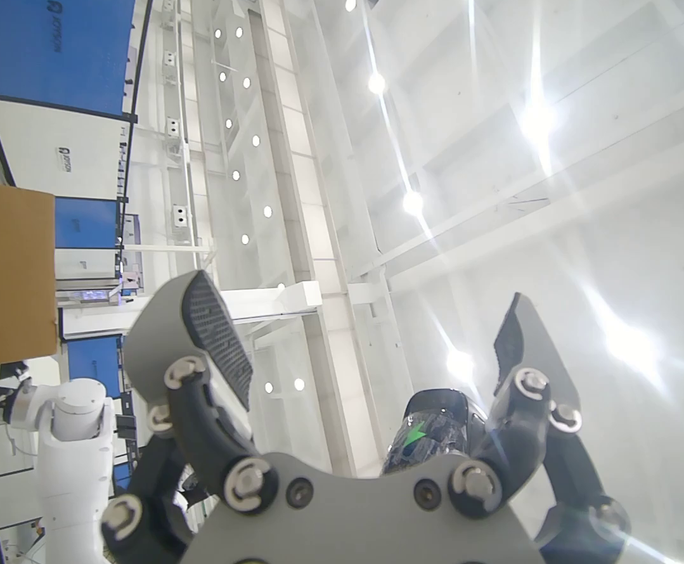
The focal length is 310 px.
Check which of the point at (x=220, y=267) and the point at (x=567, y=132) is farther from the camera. The point at (x=220, y=267) sits farther back.
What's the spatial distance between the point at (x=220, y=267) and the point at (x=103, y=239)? Approximately 10.3 ft.
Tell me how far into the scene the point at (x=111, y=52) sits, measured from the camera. I'd say 6.8 ft.
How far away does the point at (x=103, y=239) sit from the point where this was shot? Roughly 13.9 ft from the viewpoint.
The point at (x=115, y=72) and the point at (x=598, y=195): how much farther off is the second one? My estimate is 3.3 ft.
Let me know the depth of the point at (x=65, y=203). Approximately 11.2 ft.
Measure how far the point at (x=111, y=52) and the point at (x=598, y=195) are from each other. They're about 15.7 ft apart.
